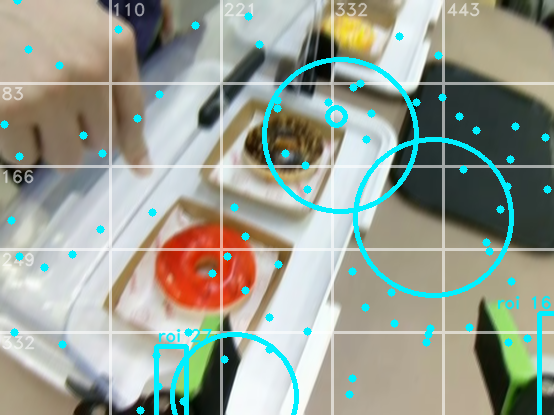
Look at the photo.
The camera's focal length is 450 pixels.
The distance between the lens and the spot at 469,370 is 40 cm.
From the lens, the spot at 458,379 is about 39 cm away.
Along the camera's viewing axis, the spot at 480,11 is 89 cm out.
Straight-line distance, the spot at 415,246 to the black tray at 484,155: 21 cm.
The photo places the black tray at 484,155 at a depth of 59 cm.
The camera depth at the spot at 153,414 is 9 cm.
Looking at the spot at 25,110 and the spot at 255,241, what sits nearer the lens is the spot at 25,110.
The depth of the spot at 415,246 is 49 cm.
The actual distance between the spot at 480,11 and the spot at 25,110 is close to 101 cm.
